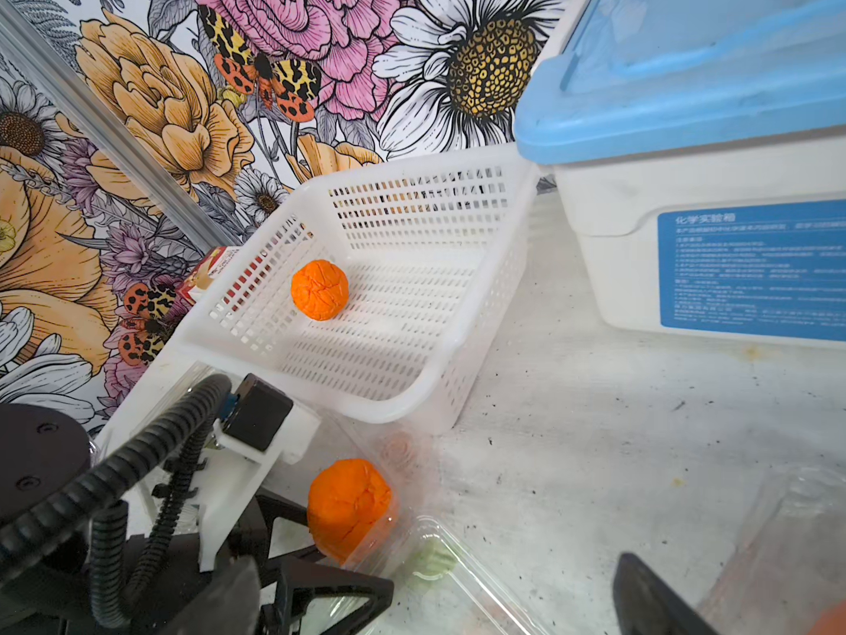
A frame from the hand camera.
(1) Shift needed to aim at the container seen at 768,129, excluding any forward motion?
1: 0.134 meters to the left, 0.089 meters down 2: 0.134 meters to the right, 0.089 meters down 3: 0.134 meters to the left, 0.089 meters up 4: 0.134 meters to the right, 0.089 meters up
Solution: 4
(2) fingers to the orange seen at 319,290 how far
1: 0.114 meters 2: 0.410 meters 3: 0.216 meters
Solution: 2
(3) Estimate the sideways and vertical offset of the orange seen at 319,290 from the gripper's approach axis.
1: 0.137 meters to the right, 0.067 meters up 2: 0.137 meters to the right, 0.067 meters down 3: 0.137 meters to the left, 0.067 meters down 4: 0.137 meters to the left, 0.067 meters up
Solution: 3
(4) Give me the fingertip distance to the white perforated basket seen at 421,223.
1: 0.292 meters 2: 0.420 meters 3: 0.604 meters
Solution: 2
